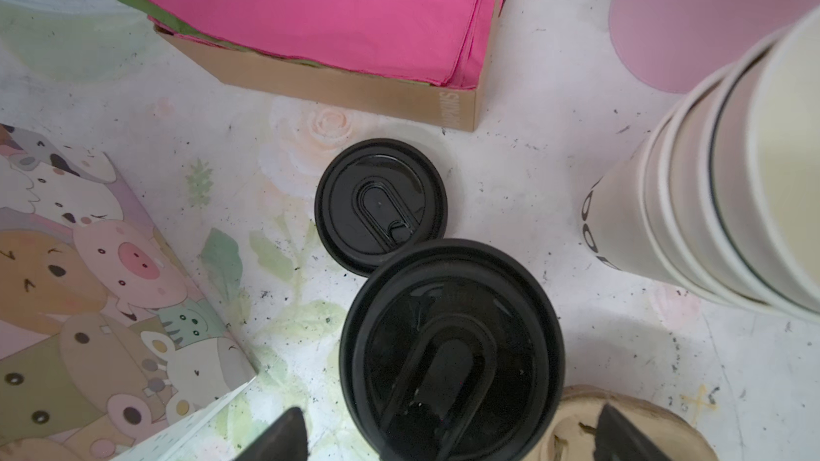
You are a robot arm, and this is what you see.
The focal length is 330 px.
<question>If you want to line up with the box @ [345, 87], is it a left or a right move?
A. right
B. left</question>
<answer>B.</answer>
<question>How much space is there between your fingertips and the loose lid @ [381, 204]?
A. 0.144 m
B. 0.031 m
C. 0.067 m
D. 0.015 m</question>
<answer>A.</answer>
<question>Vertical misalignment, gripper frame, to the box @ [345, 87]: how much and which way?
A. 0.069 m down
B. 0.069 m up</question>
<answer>B.</answer>
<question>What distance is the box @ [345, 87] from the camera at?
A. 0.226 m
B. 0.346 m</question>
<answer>A.</answer>
